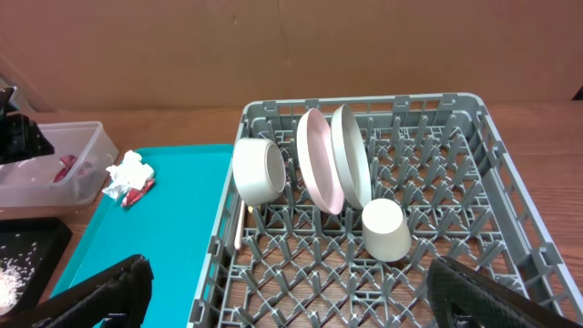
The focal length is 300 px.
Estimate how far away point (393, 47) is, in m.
0.638
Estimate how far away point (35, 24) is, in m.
0.718
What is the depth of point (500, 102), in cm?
70.0
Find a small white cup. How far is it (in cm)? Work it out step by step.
Position in the image: (258, 159)
Edge pixels: (258, 138), (258, 204)
Span in the image = 204 - 138 = 66 px
True span ≈ 10.4 cm
Depth = focal length * true span / span in the image = 300 * 10.4 / 66 = 47.3 cm
